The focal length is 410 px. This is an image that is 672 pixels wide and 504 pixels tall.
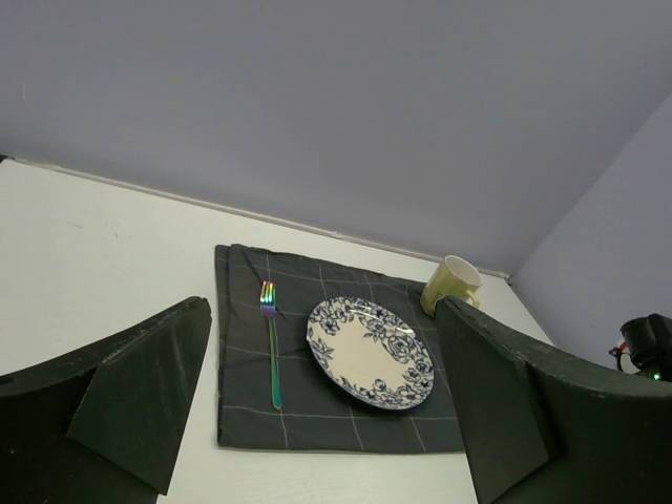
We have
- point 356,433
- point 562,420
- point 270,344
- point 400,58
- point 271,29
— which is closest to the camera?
point 562,420

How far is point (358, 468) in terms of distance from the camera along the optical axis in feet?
1.580

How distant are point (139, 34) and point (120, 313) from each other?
16.19 inches

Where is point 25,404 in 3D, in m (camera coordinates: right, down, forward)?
(-0.049, 0.023, 0.063)

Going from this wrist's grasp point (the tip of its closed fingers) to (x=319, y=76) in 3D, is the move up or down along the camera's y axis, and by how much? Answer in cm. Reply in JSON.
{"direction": "up", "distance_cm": 32.5}

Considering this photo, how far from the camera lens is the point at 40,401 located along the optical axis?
66 millimetres

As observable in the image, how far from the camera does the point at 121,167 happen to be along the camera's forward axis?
72.0 centimetres

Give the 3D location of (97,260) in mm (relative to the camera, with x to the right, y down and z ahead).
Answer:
(-332, 4, 560)

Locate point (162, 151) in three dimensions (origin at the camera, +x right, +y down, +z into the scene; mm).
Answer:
(-311, -187, 718)

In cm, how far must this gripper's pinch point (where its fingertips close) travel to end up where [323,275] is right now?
59.0

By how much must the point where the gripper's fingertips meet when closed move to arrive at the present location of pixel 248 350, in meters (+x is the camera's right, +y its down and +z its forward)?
(-0.114, 0.106, 0.395)

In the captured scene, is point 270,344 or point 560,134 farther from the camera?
point 560,134

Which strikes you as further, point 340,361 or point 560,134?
point 560,134

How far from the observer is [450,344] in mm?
135

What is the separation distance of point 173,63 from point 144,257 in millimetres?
306

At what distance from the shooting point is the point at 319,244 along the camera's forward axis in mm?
840

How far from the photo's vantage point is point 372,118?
2.503 feet

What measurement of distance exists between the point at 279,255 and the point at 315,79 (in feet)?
1.014

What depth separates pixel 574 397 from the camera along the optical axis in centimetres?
6.4

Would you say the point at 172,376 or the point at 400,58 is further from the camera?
the point at 400,58

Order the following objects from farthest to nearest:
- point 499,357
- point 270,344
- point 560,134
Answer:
point 560,134, point 270,344, point 499,357

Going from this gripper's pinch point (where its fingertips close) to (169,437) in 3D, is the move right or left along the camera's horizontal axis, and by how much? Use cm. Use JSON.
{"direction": "left", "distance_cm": 4.2}

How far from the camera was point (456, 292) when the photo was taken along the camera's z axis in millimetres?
744

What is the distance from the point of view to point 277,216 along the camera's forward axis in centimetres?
85.2

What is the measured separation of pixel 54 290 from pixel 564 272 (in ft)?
3.419

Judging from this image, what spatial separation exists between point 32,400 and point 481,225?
1017 mm

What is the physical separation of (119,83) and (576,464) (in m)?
0.753
